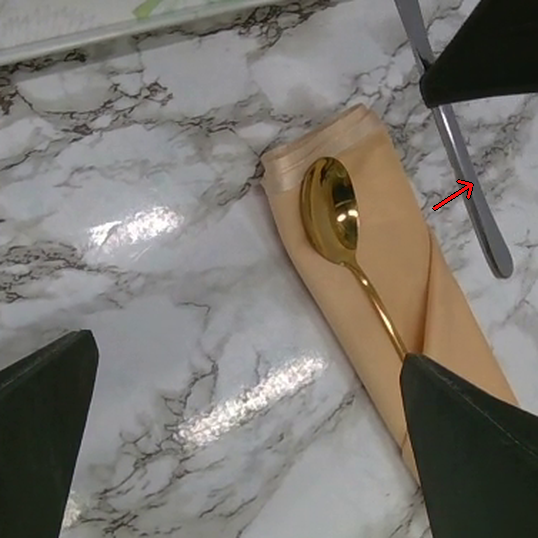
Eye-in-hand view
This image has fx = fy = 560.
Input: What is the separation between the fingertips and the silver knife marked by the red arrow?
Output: 6.6 inches
